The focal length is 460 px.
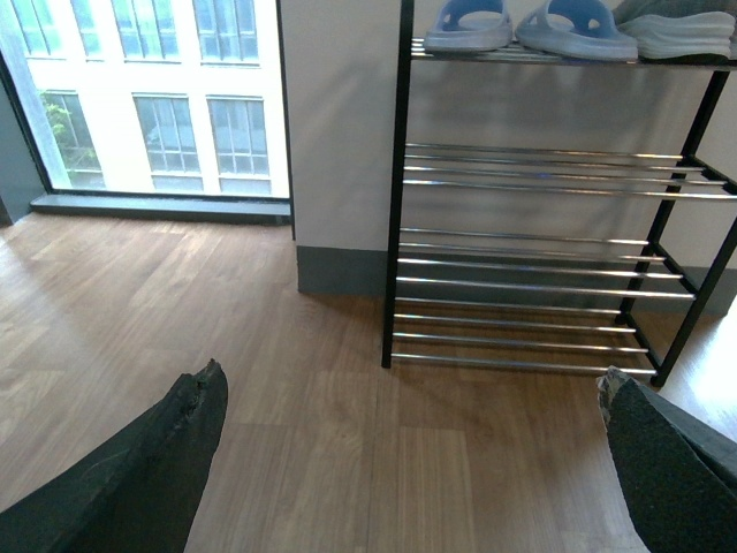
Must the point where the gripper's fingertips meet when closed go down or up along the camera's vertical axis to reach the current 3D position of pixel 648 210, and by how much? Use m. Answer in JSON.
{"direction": "up", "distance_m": 0.152}

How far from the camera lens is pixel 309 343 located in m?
0.882

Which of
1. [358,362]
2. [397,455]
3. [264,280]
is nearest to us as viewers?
[397,455]

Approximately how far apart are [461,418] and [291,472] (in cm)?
27.5

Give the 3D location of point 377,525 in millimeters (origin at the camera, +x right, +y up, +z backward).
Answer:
(12, -316, -591)

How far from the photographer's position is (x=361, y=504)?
0.616 m

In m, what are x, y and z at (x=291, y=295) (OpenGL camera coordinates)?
(-0.170, -0.031, -1.025)

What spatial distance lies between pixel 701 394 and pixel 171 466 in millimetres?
937

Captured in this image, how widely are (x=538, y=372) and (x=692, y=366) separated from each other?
11.30 inches

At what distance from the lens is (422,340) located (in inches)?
34.86

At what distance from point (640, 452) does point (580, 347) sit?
839 millimetres

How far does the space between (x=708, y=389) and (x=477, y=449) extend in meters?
0.441

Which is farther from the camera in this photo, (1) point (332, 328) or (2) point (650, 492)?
(1) point (332, 328)

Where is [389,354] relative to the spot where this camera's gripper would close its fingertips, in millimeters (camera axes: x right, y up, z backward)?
(29, -105, -702)

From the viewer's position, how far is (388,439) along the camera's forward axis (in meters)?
0.698

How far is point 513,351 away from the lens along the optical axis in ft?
2.827

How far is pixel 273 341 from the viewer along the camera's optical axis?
2.911 feet

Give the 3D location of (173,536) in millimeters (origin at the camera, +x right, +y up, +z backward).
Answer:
(-34, -45, -80)

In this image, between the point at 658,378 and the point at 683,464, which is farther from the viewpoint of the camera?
the point at 658,378

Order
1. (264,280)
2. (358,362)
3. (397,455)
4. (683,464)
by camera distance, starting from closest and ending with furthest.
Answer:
1. (683,464)
2. (397,455)
3. (358,362)
4. (264,280)

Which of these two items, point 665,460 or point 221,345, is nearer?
point 665,460

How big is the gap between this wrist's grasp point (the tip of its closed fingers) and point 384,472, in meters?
0.606

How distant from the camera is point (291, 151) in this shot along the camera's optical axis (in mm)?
839

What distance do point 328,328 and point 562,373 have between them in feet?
1.454

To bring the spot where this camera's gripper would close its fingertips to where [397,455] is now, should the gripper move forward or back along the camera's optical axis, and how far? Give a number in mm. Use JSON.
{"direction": "forward", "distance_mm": 574}

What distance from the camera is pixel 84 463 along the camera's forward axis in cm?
6.8

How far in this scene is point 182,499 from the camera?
0.082 meters
